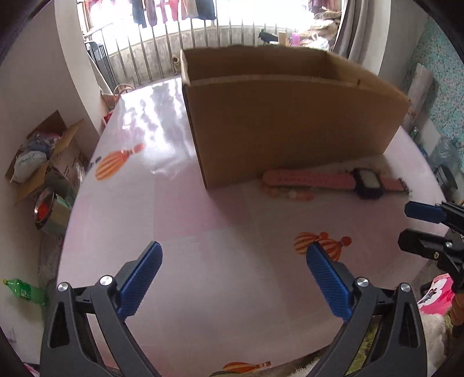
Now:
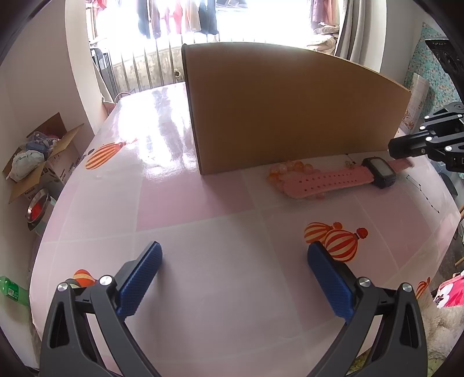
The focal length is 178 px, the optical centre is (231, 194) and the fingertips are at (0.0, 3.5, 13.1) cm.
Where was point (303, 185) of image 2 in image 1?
[296, 197]
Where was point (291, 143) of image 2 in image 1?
[286, 158]
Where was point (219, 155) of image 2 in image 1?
[221, 172]
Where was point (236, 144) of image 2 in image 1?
[236, 163]
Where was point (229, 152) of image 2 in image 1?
[230, 169]
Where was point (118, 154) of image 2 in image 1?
[126, 164]
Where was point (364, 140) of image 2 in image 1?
[358, 148]
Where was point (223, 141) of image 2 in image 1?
[224, 161]
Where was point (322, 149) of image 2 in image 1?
[316, 160]
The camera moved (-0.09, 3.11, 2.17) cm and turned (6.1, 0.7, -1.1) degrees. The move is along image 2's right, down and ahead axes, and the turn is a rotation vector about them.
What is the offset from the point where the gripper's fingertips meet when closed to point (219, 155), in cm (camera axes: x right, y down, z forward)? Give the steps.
Match in image 1: (221, 172)
Lens distortion: small
Without the rotation = (221, 172) rotated by (-6.1, -0.7, 1.1) degrees = (219, 191)
Shift in y = 191 - 155 = 36 px
Pixels from centre = 191 - 194 = -3 px
Depth = (focal length · move down - pixels from centre · move ahead) / shift = (178 · 3.11 - (-3) · 2.17) / 36 = (553.58 - (-6.51)) / 36 = 560.09 / 36 = 15.6 cm
Right of the camera = (x - centre x) · depth / focal length = (219 - 231) · 15.6 / 178 = -1.1 cm
Down from the camera = (y - centre y) · depth / focal length = (155 - 194) · 15.6 / 178 = -3.4 cm
From the fingertips = (right, down, depth) - fingertips = (-1.1, -3.4, 15.6) - (0.0, 3.5, 13.1) = (-1.1, -6.9, 2.5) cm
Is that point where the fingertips would close? no
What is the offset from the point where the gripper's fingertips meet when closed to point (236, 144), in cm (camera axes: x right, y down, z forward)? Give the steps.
Match in image 1: (236, 163)
Lens distortion: small
Without the rotation = (236, 163) rotated by (-6.1, -0.7, 1.1) degrees = (234, 182)
Shift in y = 182 - 144 = 38 px
Pixels from centre = 182 - 194 = -12 px
Depth = (focal length · move down - pixels from centre · move ahead) / shift = (178 · 3.11 - (-12) · 2.17) / 38 = (553.58 - (-26.04)) / 38 = 579.62 / 38 = 15.3 cm
Right of the camera = (x - centre x) · depth / focal length = (236 - 231) · 15.3 / 178 = 0.4 cm
Down from the camera = (y - centre y) · depth / focal length = (144 - 194) · 15.3 / 178 = -4.3 cm
From the fingertips = (right, down, depth) - fingertips = (0.4, -4.3, 15.3) - (0.0, 3.5, 13.1) = (0.4, -7.8, 2.2) cm
Is that point where the fingertips would close? no
